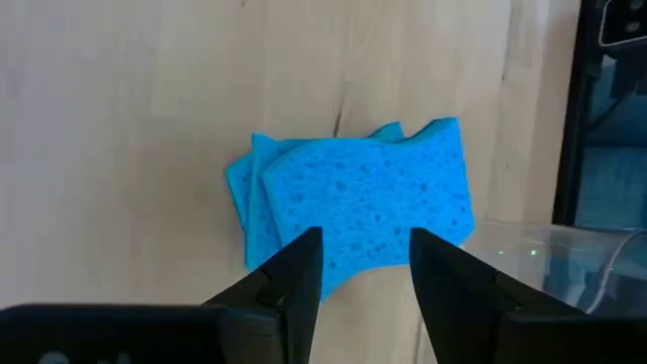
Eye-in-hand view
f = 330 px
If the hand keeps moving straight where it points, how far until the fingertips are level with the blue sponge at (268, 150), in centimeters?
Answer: Roughly 4.9 cm ahead of the tips.
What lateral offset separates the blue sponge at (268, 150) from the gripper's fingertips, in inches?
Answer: For the blue sponge at (268, 150): 1.5 in to the left.
